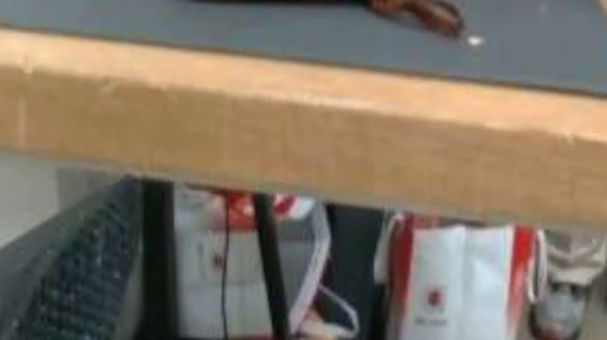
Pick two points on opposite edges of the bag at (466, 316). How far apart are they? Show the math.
Physical size ≈ 24.4 cm
Endpoints: (388, 315), (520, 318)
Apparent size = √((520 - 388)² + (318 - 315)²) = 132 px
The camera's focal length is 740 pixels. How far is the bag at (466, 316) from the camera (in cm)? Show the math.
Depth = focal length × physical size / apparent size = 740 × 24.4 / 132 = 136.8 cm
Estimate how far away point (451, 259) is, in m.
1.299
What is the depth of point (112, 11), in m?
0.291
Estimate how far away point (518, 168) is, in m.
0.251
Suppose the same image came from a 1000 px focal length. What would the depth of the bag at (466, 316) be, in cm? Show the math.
Depth = focal length × physical size / apparent size = 1000 × 24.4 / 132 = 184.8 cm
